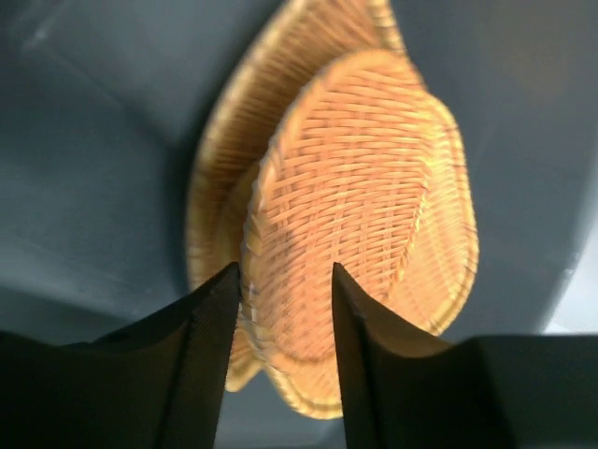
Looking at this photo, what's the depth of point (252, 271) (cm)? 15.9 cm
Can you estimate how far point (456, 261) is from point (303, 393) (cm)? 16.1 cm
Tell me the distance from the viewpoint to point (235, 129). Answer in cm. 16.0 cm
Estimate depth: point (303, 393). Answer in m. 0.233 m
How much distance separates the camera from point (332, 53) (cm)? 18.2 cm
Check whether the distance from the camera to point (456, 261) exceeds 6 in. yep
